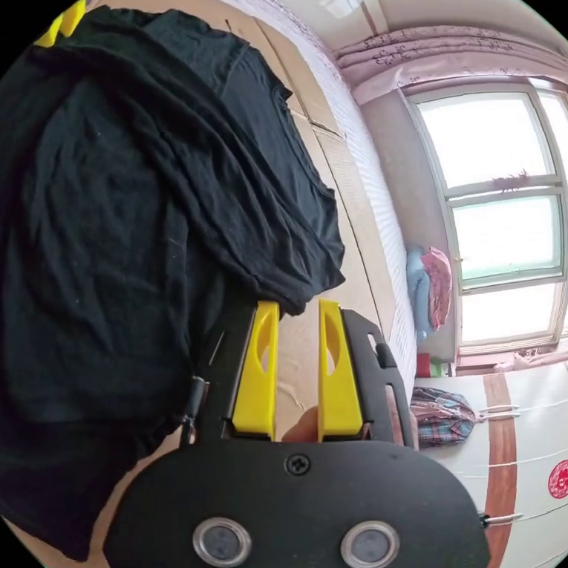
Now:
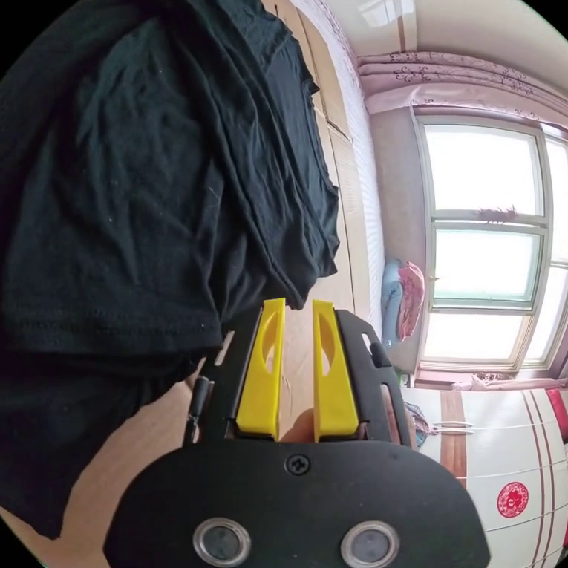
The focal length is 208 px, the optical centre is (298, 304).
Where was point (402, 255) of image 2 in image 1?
[422, 242]
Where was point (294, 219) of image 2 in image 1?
[279, 240]
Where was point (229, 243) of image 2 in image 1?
[204, 287]
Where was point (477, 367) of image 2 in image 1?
[517, 344]
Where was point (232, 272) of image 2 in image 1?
[210, 316]
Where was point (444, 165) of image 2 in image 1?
[445, 140]
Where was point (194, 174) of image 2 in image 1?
[151, 227]
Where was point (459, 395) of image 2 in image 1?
[503, 377]
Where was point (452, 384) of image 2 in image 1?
[494, 367]
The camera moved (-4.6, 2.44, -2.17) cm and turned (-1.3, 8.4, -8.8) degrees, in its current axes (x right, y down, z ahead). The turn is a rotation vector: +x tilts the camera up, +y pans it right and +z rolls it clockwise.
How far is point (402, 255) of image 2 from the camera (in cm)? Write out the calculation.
In image 1: (422, 242)
Lens distortion: too large to triangulate
Depth: about 238.6 cm
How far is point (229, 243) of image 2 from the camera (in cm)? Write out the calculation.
In image 1: (204, 287)
Lens distortion: small
Without the rotation = (204, 287) rotated by (1.3, -8.4, 8.8) degrees = (169, 263)
Disparity in x = 169 - 229 = -60 px
Pixels from centre = 169 - 298 = -129 px
Depth = (focal length * move right - pixels from centre * move ahead) / disparity = (208 * (-4.6) - (-129) * (-2.17)) / (-60) = (-956.8 - 279.93) / (-60) = -1236.73 / (-60) = 20.6 cm
